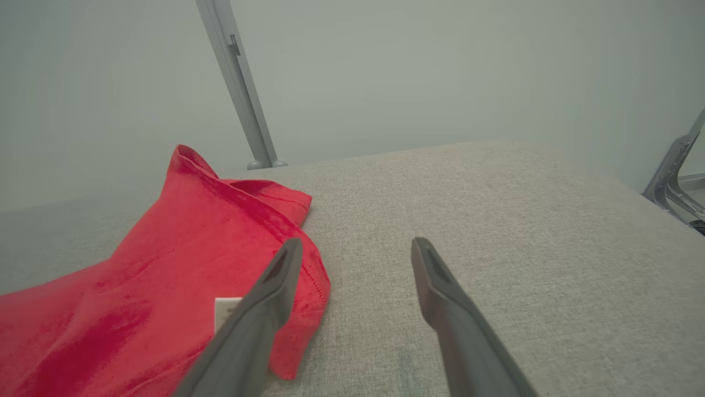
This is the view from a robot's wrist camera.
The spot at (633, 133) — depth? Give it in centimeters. 64.0
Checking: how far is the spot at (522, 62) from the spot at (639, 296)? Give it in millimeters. 559
